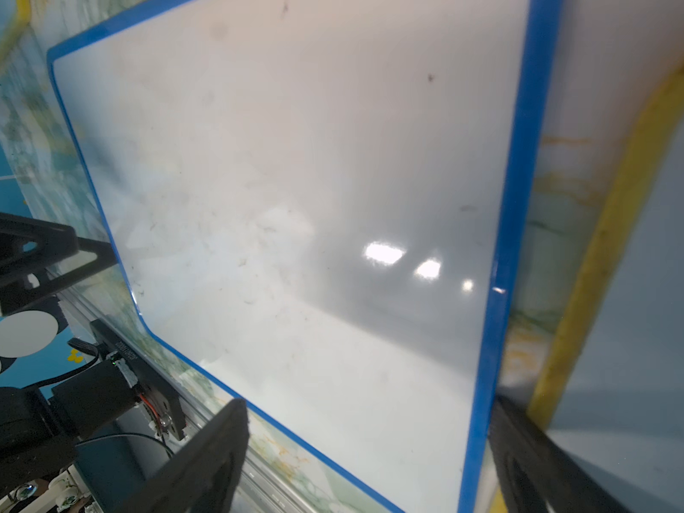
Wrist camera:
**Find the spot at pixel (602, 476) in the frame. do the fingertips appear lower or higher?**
In the frame, the fingertips appear higher than the spot at pixel (602, 476).

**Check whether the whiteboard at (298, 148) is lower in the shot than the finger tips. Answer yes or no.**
No.

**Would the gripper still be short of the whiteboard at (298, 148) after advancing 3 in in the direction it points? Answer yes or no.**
no

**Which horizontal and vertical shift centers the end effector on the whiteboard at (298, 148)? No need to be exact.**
Translate 1 in left and 3 in up.

